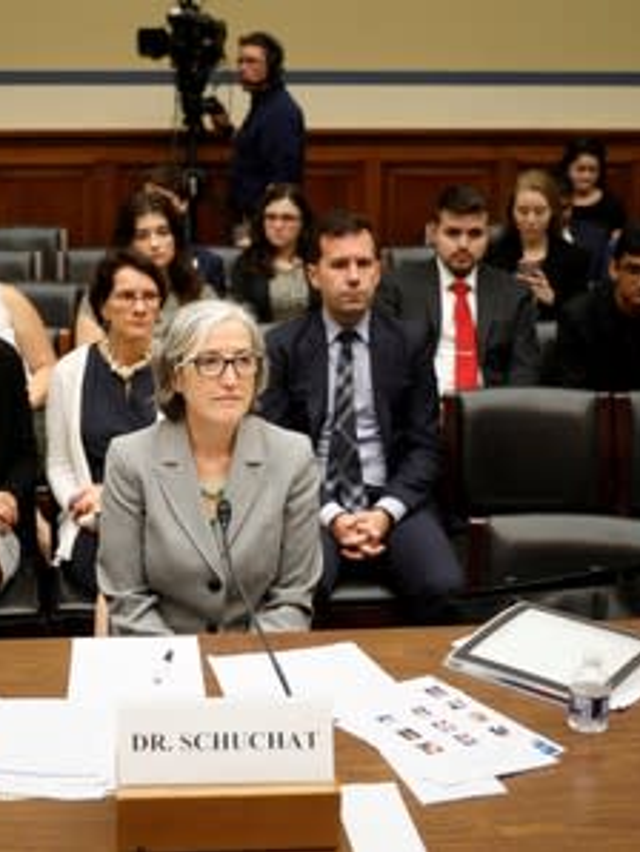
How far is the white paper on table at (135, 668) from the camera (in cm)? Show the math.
Opposite edges: (69, 669), (202, 668)
Real span: about 23.2 cm
Apparent span = sqrt((202 - 69)^2 + (669 - 668)^2) = 133 px
Focal length: about 1360 px
Distance from the camera = focal length * real span / apparent span = 1360 * 23.2 / 133 = 237.2 cm
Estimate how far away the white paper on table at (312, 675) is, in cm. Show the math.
Opposite edges: (222, 692), (388, 673)
Real span: about 28.7 cm
Apparent span = sqrt((388 - 222)^2 + (692 - 673)^2) = 167 px
Distance from the camera = focal length * real span / apparent span = 1360 * 28.7 / 167 = 233.7 cm
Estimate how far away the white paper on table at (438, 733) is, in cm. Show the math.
Opposite edges: (341, 719), (562, 754)
Real span: about 34.6 cm
Apparent span = sqrt((562 - 341)^2 + (754 - 719)^2) = 224 px
Distance from the camera = focal length * real span / apparent span = 1360 * 34.6 / 224 = 210.1 cm
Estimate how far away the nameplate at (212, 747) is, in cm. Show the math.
Opposite edges: (115, 741), (333, 739)
Real span: about 28.6 cm
Apparent span = sqrt((333 - 115)^2 + (741 - 739)^2) = 218 px
Distance from the camera = focal length * real span / apparent span = 1360 * 28.6 / 218 = 178.4 cm
